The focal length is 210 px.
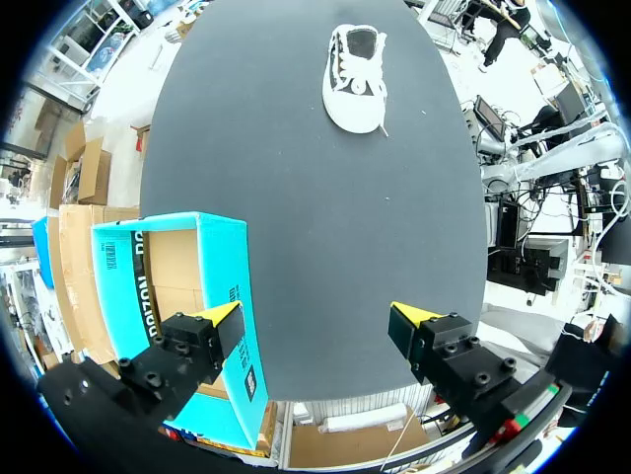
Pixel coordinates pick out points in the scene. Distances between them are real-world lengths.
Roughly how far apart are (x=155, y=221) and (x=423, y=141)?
42.2 cm

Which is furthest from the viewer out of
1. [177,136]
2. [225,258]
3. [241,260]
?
[177,136]

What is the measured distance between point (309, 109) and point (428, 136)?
22.1cm

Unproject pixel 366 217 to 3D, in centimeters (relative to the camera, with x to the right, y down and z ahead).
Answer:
(7.5, -2.2, 31.5)

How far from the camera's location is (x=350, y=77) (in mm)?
245

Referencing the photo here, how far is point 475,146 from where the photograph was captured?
2.764 ft

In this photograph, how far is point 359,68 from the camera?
9.22 inches

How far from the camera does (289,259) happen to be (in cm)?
31.3

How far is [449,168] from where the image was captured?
318 millimetres

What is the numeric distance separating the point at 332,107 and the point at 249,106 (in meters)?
0.148

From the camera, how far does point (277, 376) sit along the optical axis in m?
0.314

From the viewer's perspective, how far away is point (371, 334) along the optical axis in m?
0.317

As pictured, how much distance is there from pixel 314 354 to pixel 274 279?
0.488 feet

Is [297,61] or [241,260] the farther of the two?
[297,61]

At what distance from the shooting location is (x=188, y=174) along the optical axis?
0.307 m

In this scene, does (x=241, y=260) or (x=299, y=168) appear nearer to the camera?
(x=241, y=260)

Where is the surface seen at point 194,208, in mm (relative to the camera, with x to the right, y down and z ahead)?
(-208, -39, 308)

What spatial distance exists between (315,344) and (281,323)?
6.9cm

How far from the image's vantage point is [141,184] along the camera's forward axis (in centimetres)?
30.5

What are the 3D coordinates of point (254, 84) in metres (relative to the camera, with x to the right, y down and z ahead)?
(-0.118, -0.277, 0.308)

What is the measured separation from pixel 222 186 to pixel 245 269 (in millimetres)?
139

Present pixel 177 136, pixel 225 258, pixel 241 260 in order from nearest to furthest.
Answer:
pixel 225 258, pixel 241 260, pixel 177 136

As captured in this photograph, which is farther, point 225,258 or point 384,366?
point 384,366
